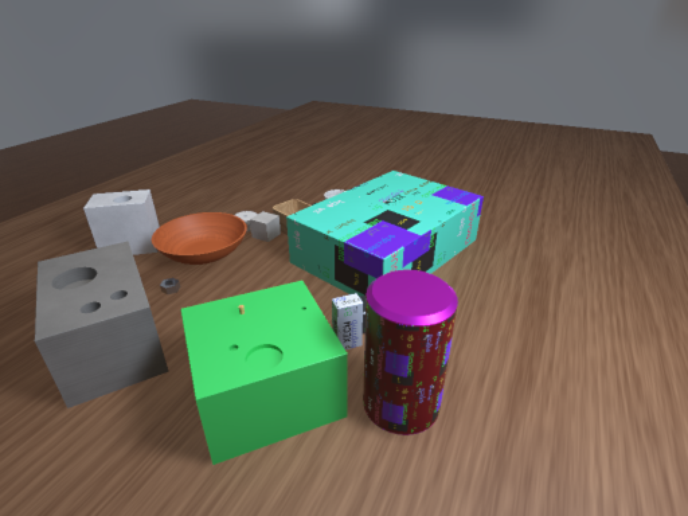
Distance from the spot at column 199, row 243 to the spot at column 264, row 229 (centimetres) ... 9.4
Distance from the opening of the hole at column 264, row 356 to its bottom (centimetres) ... 0.4
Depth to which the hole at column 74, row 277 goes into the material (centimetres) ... 1.5
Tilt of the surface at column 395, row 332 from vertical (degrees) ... 0
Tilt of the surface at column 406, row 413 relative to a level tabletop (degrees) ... 90
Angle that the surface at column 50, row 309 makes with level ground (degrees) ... 0
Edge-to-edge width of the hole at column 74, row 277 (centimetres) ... 3.8
